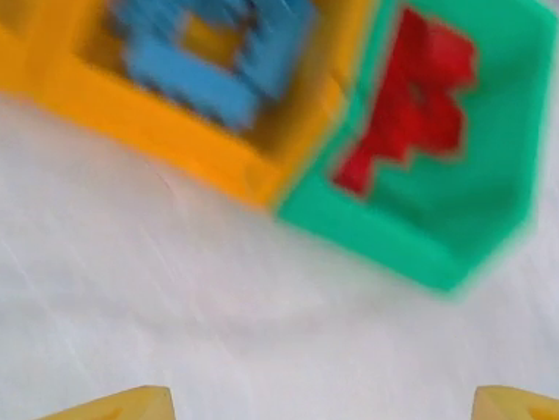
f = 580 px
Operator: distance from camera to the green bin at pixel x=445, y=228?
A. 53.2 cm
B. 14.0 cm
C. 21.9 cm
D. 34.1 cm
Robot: D.
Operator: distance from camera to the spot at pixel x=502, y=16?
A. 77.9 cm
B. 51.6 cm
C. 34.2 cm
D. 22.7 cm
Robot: C.
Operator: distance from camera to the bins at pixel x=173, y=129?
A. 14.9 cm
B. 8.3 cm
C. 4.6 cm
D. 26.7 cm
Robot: D.
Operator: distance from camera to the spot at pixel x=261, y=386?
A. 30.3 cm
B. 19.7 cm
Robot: A.
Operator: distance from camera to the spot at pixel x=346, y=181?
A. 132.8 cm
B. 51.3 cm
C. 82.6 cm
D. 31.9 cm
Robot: D.
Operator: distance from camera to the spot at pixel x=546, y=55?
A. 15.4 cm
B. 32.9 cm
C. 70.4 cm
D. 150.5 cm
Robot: B.
